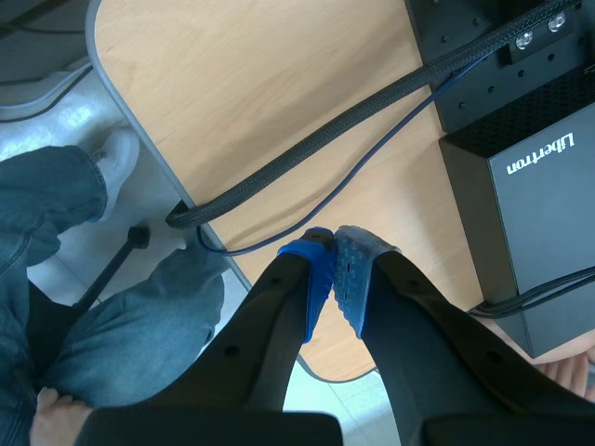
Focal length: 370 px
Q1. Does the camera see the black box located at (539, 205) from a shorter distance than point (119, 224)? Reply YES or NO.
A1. YES.

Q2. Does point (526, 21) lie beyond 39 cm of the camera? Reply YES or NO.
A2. NO.

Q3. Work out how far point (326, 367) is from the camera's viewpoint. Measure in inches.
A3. Roughly 17.2 in.

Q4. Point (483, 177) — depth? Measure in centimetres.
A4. Roughly 29.7 cm.

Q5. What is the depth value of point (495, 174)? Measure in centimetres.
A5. Roughly 28.5 cm.

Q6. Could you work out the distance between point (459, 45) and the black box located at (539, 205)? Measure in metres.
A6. Roughly 0.152 m.

